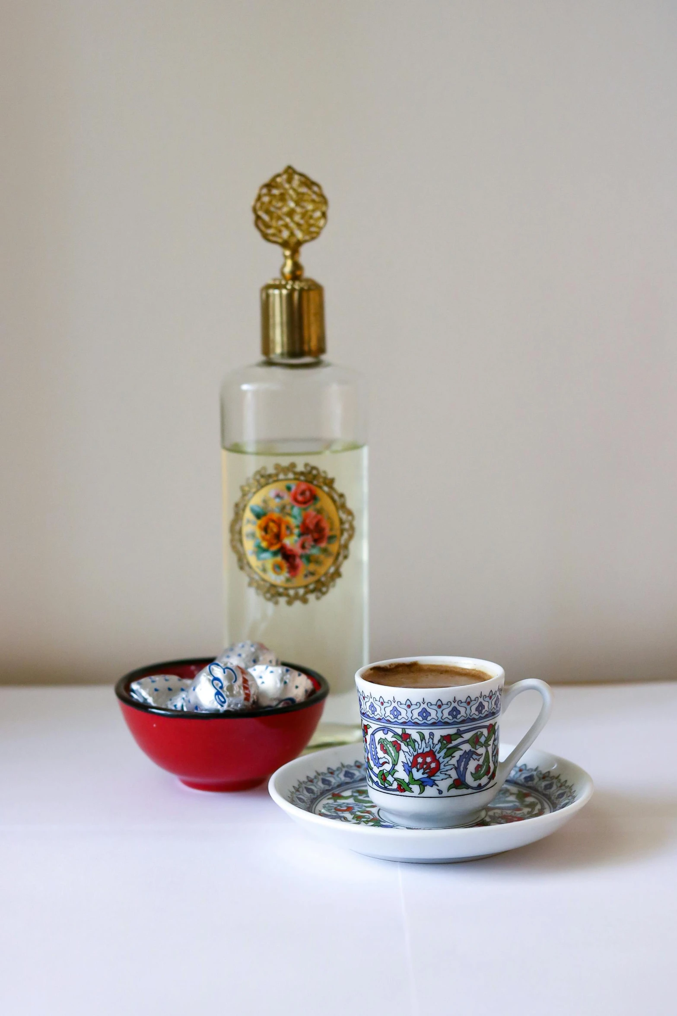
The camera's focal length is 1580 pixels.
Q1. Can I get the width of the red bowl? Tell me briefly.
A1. I'd estimate 2.8 inches.

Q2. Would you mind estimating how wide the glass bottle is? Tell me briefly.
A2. Looks like 2.4 inches.

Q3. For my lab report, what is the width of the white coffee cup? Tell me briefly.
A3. Best guess: 2.5 inches.

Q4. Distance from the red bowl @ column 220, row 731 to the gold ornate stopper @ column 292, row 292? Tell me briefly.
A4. Around 7.7 inches, point to point.

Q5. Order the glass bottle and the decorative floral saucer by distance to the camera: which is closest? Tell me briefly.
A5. Pretty sure it's the decorative floral saucer.

